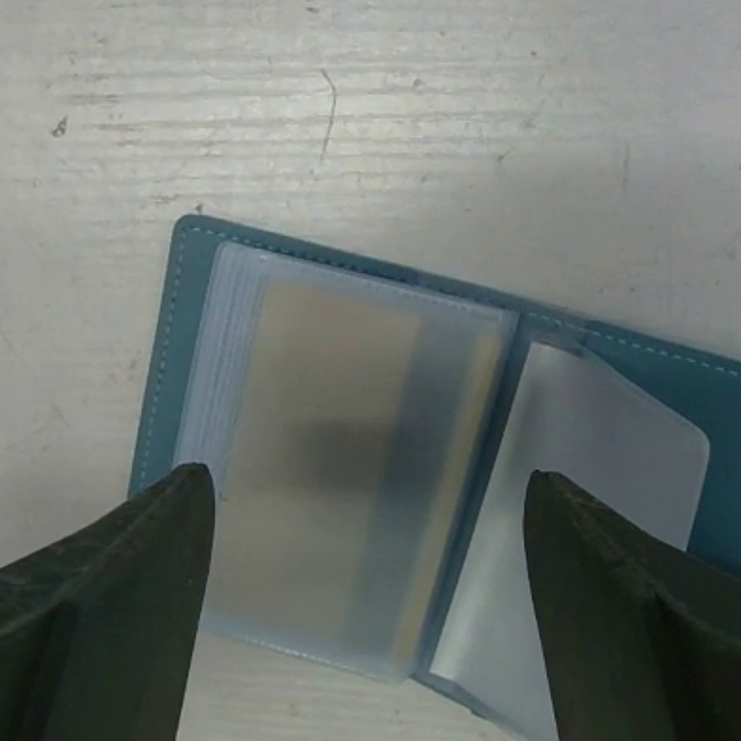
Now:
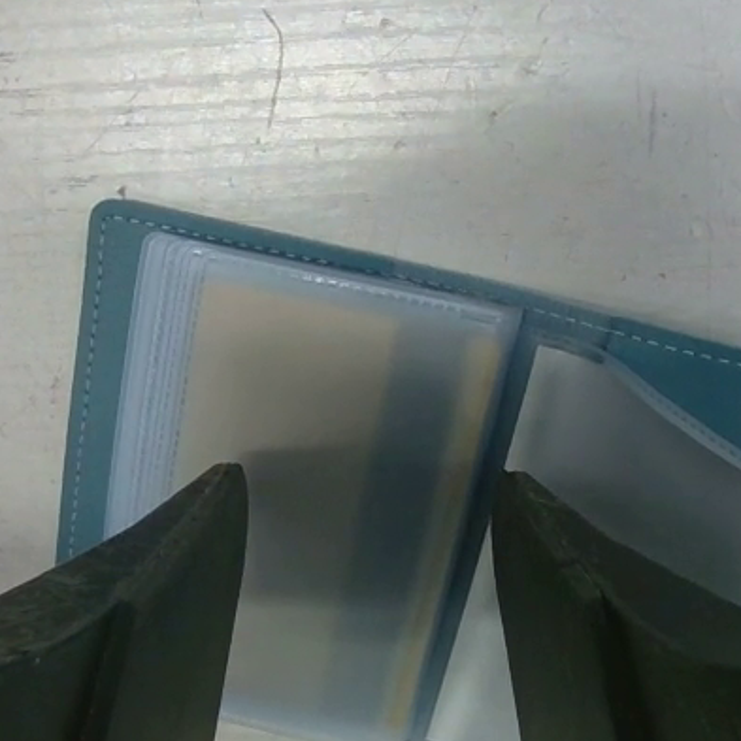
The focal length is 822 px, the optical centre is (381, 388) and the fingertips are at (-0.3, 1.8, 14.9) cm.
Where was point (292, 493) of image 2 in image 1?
[329, 457]
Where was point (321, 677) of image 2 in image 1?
[342, 616]
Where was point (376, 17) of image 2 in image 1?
[410, 79]
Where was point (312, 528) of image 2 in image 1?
[342, 487]
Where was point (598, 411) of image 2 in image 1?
[579, 396]
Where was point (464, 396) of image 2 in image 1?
[471, 381]
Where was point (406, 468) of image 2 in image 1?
[422, 438]
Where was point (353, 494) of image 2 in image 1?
[378, 461]
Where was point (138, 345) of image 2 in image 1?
[208, 333]
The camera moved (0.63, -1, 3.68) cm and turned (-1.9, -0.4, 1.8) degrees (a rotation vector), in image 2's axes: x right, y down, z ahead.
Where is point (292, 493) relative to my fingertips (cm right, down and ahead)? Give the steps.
In image 1: (329, 457)
Lens distortion: small
Corrected for the turn = (329, 457) rotated by (1.9, 0.4, -1.8) degrees = (337, 431)
Shift in y = 431 - 493 = -62 px
Pixels from centre = 431 - 388 = 43 px
Depth = (focal length * move down - pixels from centre * move ahead) / shift = (822 * (-1) - 43 * 3.68) / (-62) = (-822 - 158.24) / (-62) = -980.24 / (-62) = 15.8 cm
Right of the camera = (x - centre x) * depth / focal length = (292 - 381) * 15.8 / 822 = -1.7 cm
Down from the camera = (y - centre y) * depth / focal length = (493 - 388) * 15.8 / 822 = 2.0 cm
From the fingertips = (right, down, depth) - fingertips = (-1.7, 2.0, 15.8) - (-0.3, 1.8, 14.9) = (-1.4, 0.2, 0.9) cm
Is that point where the fingertips would close? yes
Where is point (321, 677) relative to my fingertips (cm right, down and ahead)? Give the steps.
In image 1: (342, 616)
Lens distortion: small
Corrected for the turn = (342, 616) rotated by (1.9, 0.4, -1.8) degrees = (355, 588)
Shift in y = 588 - 677 = -89 px
Pixels from centre = 588 - 388 = 200 px
Depth = (focal length * move down - pixels from centre * move ahead) / shift = (822 * (-1) - 200 * 3.68) / (-89) = (-822 - 736) / (-89) = -1558 / (-89) = 17.5 cm
Right of the camera = (x - centre x) * depth / focal length = (321 - 381) * 17.5 / 822 = -1.3 cm
Down from the camera = (y - centre y) * depth / focal length = (677 - 388) * 17.5 / 822 = 6.2 cm
From the fingertips = (right, down, depth) - fingertips = (-1.3, 6.2, 17.5) - (-0.3, 1.8, 14.9) = (-1.0, 4.4, 2.6) cm
Is that point where the fingertips would close? no
